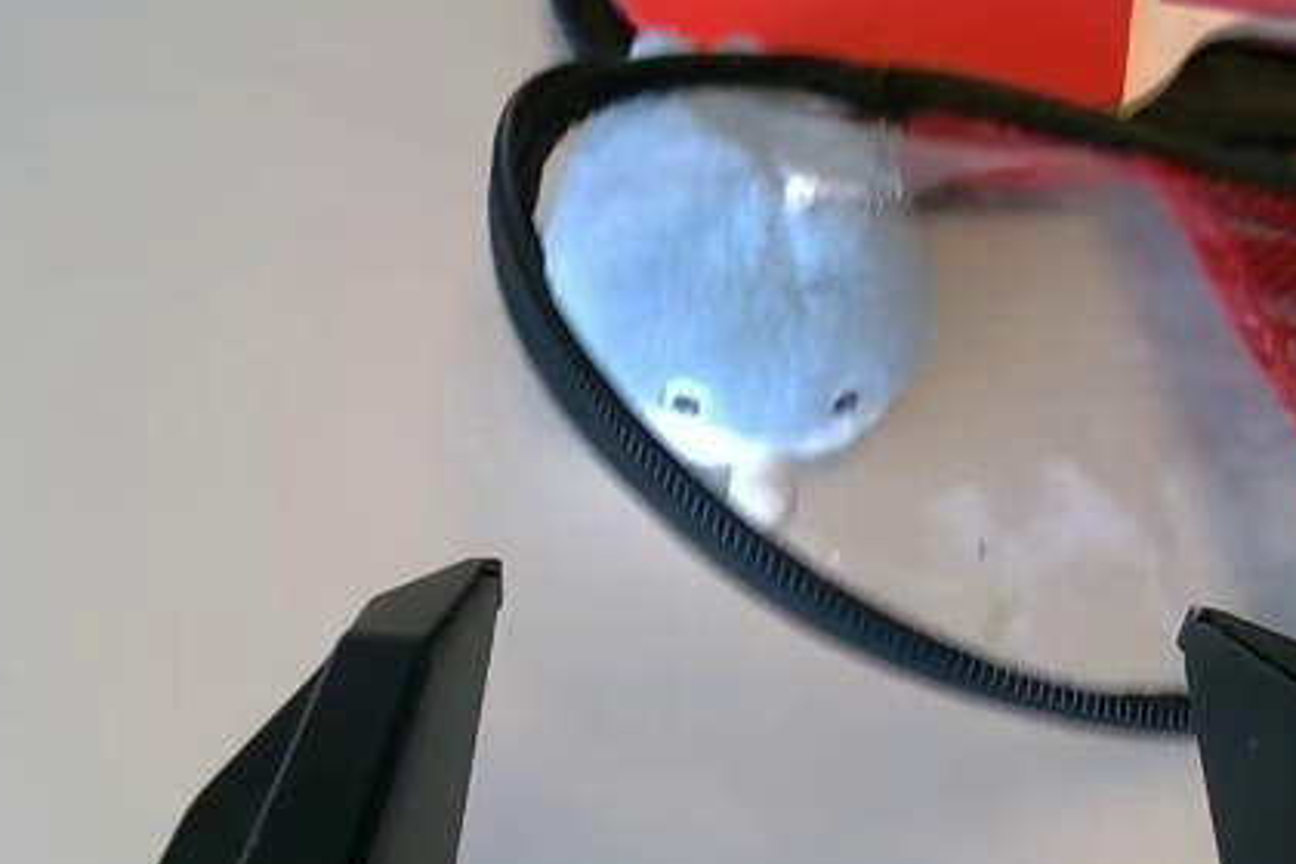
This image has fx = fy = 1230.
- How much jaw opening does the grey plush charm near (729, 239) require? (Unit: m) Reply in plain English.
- The true width of the grey plush charm near (729, 239) is 0.080 m.
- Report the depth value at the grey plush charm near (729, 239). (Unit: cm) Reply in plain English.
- The z-distance from the camera to the grey plush charm near (729, 239) is 22.8 cm.
